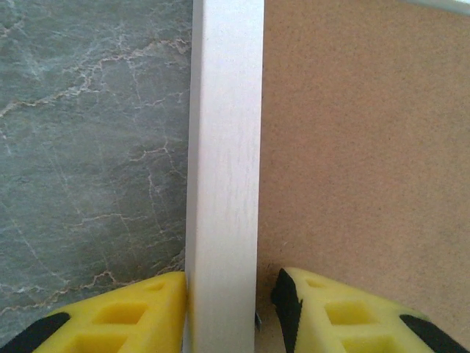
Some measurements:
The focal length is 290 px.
TCP lateral offset to the brown backing board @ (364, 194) (m): right by 0.052
tool tip to the white moulding @ (228, 27) along axis (m): 0.026
fingertip plane to the brown backing board (m): 0.032
